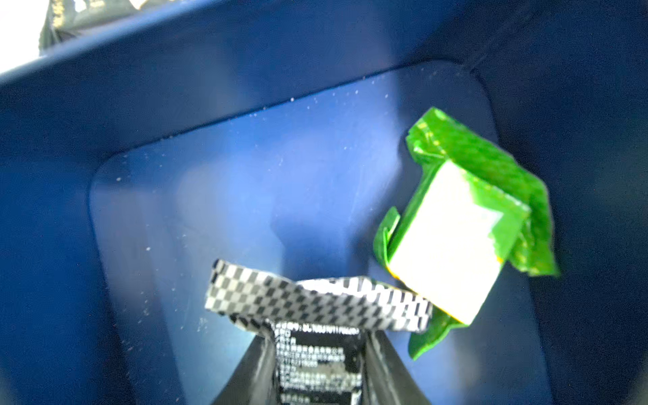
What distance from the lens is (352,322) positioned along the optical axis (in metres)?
0.068

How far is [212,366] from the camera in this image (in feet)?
0.346

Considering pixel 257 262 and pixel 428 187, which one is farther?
pixel 257 262

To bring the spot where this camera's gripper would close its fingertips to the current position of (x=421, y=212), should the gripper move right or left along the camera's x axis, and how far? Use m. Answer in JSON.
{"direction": "right", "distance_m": 0.034}

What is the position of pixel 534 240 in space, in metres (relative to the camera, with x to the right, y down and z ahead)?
(0.075, 0.014, 0.079)

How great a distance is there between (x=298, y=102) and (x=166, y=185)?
71mm

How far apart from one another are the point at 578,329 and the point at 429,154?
0.073 m

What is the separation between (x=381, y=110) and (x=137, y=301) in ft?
0.456

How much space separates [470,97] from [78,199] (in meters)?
0.173

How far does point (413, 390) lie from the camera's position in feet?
0.171

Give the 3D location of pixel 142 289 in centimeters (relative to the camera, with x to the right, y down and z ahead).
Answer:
(-8.3, 4.1, 10.7)

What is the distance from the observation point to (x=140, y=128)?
8.9 cm

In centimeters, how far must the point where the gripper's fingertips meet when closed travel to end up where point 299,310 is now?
3.5

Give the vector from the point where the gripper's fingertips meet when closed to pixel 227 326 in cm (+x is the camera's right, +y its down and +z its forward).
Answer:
(-4.2, 0.5, 0.9)

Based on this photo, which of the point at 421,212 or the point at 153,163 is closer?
the point at 421,212

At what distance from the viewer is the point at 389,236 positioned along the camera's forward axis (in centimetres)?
8.4

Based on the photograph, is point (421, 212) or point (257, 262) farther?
point (257, 262)

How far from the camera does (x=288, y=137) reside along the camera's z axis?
0.332 feet

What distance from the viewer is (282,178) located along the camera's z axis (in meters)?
0.102

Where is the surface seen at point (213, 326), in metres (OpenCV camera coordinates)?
(-0.049, 0.056, 0.105)

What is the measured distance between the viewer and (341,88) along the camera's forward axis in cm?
9.8

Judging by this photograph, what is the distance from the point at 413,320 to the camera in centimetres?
7.2

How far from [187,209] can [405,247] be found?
0.314 ft

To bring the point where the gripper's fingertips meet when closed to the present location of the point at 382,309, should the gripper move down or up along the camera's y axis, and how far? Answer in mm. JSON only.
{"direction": "up", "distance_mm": 19}

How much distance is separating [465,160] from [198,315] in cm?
12.7
